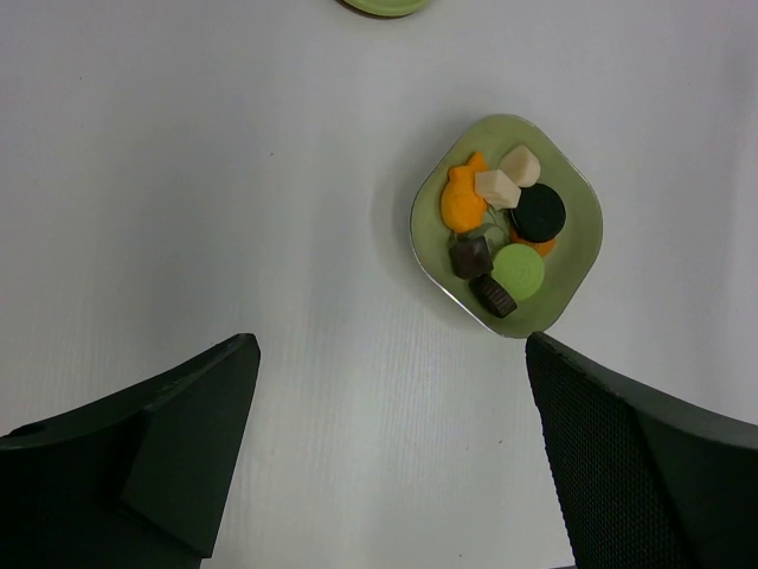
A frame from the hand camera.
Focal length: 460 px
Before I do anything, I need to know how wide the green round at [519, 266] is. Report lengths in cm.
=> ~4.3 cm
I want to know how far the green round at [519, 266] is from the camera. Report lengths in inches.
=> ~13.8 in
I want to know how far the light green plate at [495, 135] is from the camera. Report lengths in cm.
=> ~34.2 cm
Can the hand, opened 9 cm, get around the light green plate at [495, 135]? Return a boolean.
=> false
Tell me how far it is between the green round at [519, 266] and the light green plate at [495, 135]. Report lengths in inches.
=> ~3.9 in
